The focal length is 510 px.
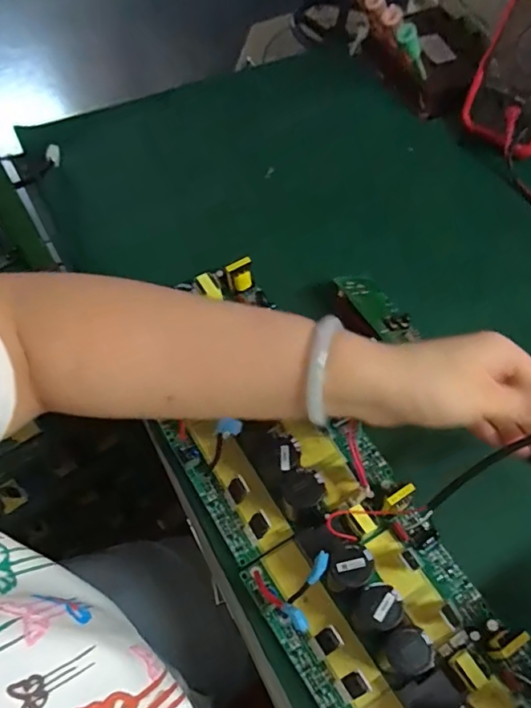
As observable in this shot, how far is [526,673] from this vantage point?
305 millimetres

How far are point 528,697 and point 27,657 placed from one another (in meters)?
0.31

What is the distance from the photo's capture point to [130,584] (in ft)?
1.72

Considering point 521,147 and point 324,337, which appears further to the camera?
point 521,147

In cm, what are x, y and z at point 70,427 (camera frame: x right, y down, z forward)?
(-26.3, 10.9, 72.6)

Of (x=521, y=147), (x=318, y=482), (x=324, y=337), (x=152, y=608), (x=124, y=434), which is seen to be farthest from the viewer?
(x=124, y=434)

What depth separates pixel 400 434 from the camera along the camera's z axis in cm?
40.5

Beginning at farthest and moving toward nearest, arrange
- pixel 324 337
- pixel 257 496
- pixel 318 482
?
pixel 257 496 > pixel 318 482 > pixel 324 337

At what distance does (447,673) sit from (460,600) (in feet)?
0.17

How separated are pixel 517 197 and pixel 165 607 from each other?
0.57 meters

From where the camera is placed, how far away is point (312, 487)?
33.9 cm

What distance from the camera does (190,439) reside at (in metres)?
0.41

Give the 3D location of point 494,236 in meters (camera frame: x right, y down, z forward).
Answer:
(0.239, -0.117, 0.541)

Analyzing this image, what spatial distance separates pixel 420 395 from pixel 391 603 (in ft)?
0.43

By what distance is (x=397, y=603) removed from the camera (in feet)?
0.97

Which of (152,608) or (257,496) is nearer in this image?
(257,496)

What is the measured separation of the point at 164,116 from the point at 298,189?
0.553ft

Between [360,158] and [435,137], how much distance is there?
9.4cm

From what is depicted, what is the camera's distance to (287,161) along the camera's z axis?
59.9 cm

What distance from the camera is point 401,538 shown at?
362mm

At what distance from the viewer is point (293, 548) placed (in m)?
0.36

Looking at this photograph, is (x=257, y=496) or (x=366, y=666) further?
(x=257, y=496)

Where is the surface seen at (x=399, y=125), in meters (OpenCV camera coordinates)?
(0.158, -0.253, 0.631)
